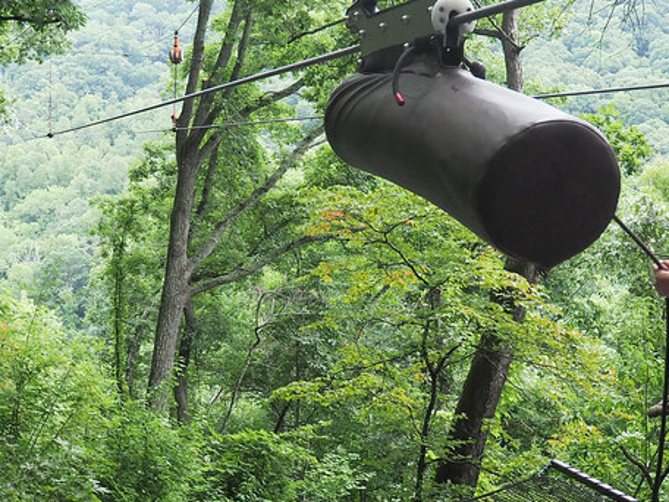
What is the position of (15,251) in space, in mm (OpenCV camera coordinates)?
(-12382, 9, 35966)

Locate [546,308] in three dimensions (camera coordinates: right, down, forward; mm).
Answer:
(1978, 538, 8432)

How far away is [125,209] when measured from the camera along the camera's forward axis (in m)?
19.8

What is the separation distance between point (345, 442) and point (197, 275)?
5.50 metres

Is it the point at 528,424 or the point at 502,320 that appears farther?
the point at 528,424

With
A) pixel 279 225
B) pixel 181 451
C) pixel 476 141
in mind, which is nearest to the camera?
pixel 476 141

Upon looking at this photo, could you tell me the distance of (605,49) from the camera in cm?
1102

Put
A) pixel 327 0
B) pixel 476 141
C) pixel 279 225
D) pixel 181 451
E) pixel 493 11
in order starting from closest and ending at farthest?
1. pixel 476 141
2. pixel 493 11
3. pixel 181 451
4. pixel 327 0
5. pixel 279 225

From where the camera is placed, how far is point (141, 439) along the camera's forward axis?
9.98 meters

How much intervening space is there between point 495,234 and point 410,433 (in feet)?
29.2

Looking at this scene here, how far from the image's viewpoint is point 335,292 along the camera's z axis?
16.6 meters

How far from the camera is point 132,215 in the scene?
19.8m

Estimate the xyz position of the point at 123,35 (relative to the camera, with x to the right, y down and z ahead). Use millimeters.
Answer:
(-7136, -7318, 31077)

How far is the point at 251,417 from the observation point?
18.3 m

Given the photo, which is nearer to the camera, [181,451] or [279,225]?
[181,451]

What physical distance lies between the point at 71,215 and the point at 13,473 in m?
28.9

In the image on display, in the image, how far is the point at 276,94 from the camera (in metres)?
14.3

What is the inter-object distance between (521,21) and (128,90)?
64.8 ft

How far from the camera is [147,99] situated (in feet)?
80.7

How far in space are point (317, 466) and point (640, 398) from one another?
4462 mm

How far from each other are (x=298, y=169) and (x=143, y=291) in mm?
5066

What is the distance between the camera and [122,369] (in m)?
20.0

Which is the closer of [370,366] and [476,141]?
[476,141]
